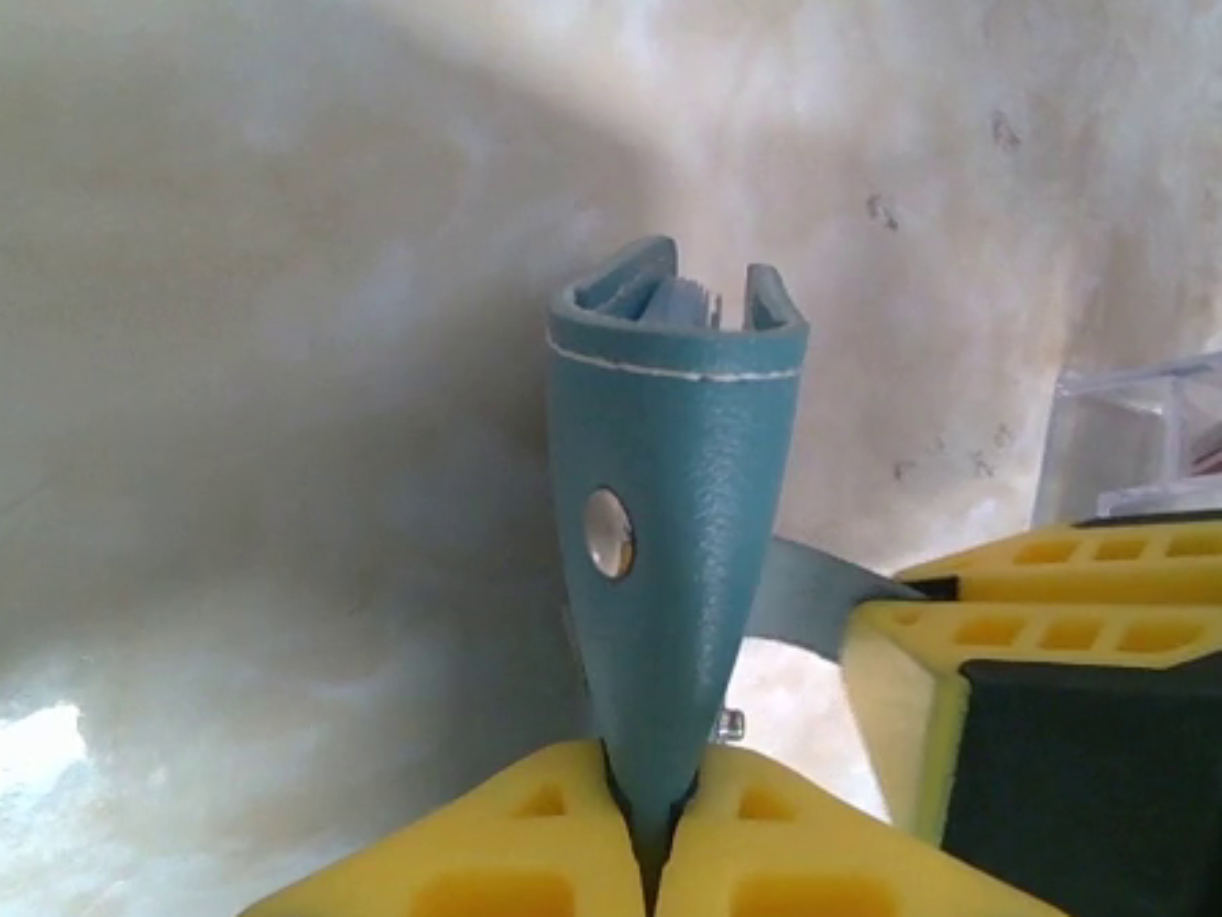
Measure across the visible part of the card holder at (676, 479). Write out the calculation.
Physical size ≈ 1.7 cm
Edge pixels: (559, 530), (762, 566)
Size in pixels = √((762 − 559)² + (566 − 530)²) = 206 px
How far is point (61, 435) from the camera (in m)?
0.103
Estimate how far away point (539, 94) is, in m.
0.140
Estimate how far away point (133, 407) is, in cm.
10.8
